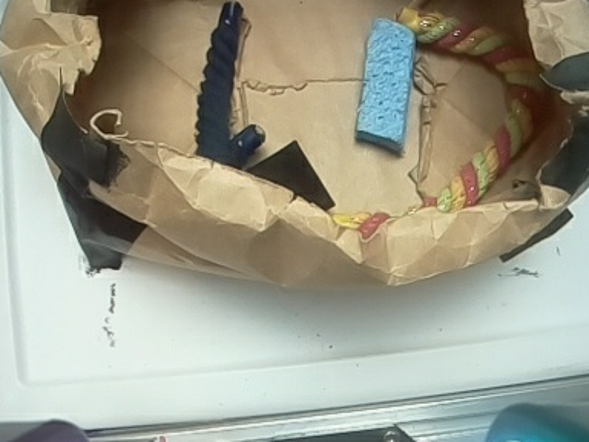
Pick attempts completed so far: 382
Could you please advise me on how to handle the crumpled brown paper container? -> Please hold it gently and avoid pulling on its edges, as the paper could tear.
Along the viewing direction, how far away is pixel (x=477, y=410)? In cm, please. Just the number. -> 27.7
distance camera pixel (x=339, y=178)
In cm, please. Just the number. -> 29.9
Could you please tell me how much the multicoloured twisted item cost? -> Sorry, the photo can't show that.
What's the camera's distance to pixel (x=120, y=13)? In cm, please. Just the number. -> 31.8
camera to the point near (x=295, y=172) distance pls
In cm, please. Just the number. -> 28.4
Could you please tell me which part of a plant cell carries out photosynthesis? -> The chloroplast.
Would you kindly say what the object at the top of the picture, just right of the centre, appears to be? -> It appears to be a blue rectangular sponge.
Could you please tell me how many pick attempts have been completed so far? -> So far, 382 pick attempts have been completed.
